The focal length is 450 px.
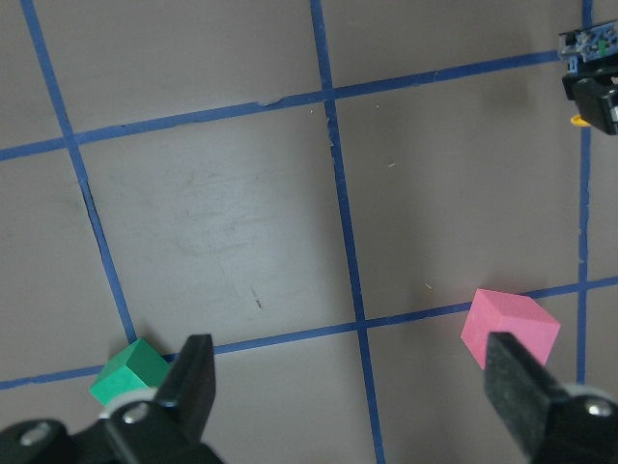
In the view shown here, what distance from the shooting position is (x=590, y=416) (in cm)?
9.5

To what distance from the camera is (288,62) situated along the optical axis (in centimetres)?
40.0

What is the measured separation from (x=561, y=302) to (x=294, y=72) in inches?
14.43

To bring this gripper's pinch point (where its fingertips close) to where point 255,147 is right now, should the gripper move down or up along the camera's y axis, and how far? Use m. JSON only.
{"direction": "up", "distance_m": 0.116}

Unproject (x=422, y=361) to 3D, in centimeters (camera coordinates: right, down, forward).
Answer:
(11.7, 14.4, 49.9)

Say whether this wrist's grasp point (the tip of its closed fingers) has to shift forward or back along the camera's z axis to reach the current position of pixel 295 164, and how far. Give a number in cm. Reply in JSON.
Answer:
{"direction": "forward", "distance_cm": 26.9}

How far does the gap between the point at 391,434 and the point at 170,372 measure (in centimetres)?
47.3

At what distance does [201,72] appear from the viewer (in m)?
0.400

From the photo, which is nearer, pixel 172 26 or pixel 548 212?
pixel 172 26

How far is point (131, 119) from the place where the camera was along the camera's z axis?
408mm

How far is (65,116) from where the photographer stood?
0.405m

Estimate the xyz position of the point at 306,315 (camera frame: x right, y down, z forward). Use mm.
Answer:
(-11, 90, 476)

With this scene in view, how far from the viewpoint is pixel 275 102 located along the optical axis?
410mm

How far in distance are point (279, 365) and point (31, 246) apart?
0.277m

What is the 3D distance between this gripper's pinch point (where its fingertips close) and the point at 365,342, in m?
0.343

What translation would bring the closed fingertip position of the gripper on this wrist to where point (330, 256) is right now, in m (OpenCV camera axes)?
(0.002, -0.012, 0.298)

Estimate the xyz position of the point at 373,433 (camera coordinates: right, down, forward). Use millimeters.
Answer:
(66, 237, 526)

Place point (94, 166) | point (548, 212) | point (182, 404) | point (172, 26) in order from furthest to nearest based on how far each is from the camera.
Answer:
point (548, 212) → point (94, 166) → point (172, 26) → point (182, 404)

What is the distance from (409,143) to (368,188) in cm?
5.8

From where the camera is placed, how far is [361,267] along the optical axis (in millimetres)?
463

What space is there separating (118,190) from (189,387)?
1.169ft

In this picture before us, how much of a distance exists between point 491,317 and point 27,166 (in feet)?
1.509

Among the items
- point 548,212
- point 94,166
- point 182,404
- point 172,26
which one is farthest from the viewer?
point 548,212

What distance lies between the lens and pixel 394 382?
0.506 m

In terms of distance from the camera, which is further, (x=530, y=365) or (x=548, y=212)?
(x=548, y=212)

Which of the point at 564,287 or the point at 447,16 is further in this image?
the point at 564,287

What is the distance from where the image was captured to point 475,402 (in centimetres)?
52.0
